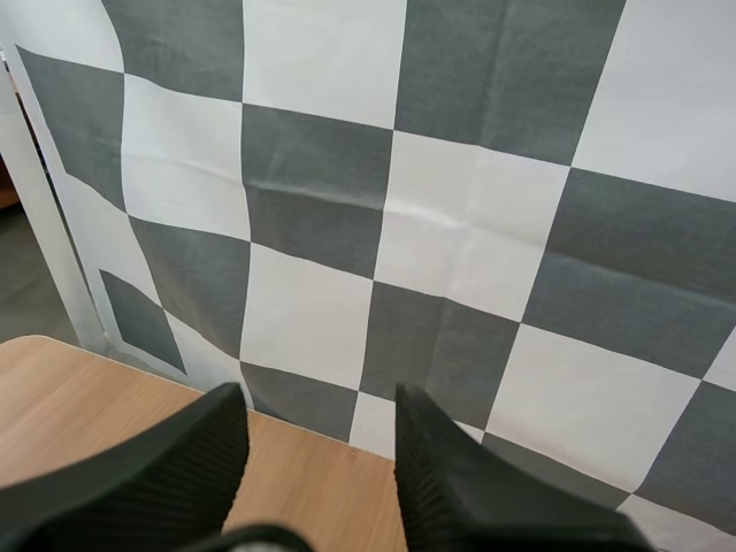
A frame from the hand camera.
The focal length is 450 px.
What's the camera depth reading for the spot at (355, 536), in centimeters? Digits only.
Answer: 48.4
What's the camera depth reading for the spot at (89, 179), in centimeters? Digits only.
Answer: 56.5
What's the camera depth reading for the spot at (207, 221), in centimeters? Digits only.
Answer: 51.8
